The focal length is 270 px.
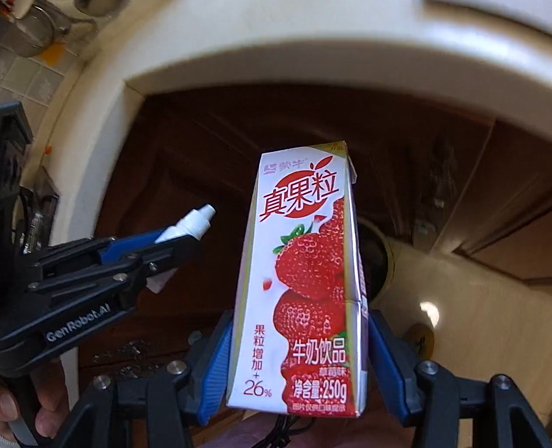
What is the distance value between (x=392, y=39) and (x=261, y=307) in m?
0.13

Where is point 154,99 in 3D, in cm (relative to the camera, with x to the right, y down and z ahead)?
(-15.2, -15.5, 28.2)

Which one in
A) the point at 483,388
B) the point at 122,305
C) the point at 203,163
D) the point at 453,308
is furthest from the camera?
the point at 453,308

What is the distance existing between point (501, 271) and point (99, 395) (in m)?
0.84

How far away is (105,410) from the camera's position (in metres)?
0.05

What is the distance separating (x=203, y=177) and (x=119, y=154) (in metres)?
0.17

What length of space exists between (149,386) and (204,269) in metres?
0.45

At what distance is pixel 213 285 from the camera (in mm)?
535

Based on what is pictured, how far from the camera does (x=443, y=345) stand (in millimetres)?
621

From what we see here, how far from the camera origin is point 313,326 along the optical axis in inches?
3.67

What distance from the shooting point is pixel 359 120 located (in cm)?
18.6

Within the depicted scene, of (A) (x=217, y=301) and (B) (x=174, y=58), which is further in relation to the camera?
(A) (x=217, y=301)

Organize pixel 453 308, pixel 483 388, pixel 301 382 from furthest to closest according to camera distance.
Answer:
pixel 453 308, pixel 301 382, pixel 483 388

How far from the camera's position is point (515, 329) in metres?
0.51

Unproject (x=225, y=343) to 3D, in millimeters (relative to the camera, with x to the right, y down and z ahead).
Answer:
(-21, 47, 97)

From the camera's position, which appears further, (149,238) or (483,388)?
(149,238)

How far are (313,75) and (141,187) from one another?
279 mm

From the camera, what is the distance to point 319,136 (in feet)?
0.87

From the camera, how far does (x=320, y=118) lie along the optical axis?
0.719 feet

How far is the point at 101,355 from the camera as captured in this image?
0.985 ft

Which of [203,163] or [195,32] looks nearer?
[195,32]

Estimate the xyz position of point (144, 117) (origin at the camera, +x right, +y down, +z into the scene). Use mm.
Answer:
(-165, -133, 287)

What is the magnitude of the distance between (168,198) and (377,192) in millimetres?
306
